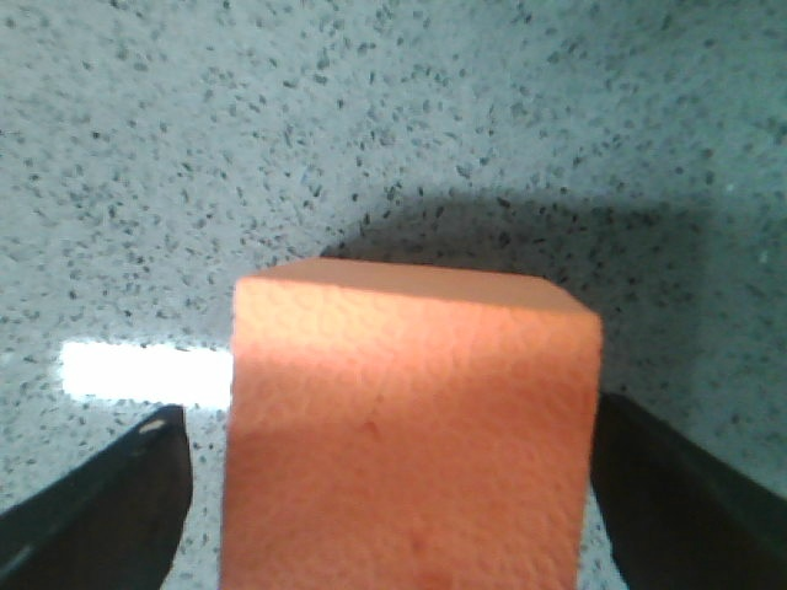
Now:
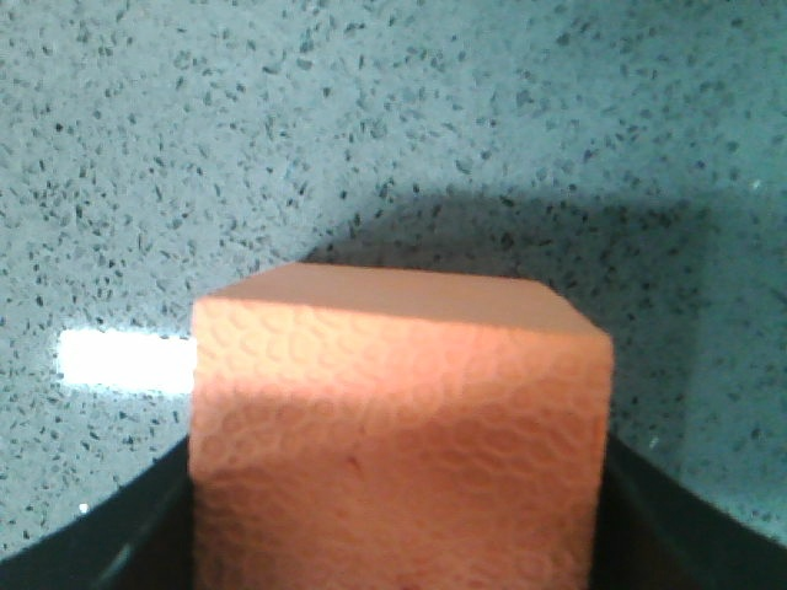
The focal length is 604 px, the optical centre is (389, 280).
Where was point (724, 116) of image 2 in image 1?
[700, 126]
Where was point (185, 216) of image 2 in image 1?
[209, 216]
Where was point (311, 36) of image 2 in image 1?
[327, 54]
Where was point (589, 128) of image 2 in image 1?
[578, 137]
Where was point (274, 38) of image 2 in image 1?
[294, 56]
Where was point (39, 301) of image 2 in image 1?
[72, 295]
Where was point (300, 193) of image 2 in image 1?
[315, 195]
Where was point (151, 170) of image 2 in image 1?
[180, 174]
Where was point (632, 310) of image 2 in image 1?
[619, 303]
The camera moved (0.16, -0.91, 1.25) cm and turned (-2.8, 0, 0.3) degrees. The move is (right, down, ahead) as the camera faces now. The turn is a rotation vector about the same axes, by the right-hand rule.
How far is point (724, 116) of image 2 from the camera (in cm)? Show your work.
Match in image 1: (700, 126)
Lens distortion: small
Without the rotation = (700, 126) rotated by (2.8, 0, -0.3) degrees = (703, 92)
Disparity in y = 92 - 116 = -24 px
Pixels from centre = 92 - 280 = -188 px
Depth = (focal length * move down - pixels from centre * move ahead) / disparity = (604 * (-0.91) - (-188) * 1.25) / (-24) = (-549.64 - (-235)) / (-24) = -314.64 / (-24) = 13.1 cm
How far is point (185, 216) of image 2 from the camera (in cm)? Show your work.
Match in image 1: (209, 216)
Lens distortion: small
Without the rotation = (209, 216) rotated by (2.8, 0, -0.3) degrees = (207, 187)
Disparity in y = 187 - 216 = -29 px
Pixels from centre = 187 - 280 = -93 px
Depth = (focal length * move down - pixels from centre * move ahead) / disparity = (604 * (-0.91) - (-93) * 1.25) / (-29) = (-549.64 - (-116.25)) / (-29) = -433.39 / (-29) = 14.9 cm
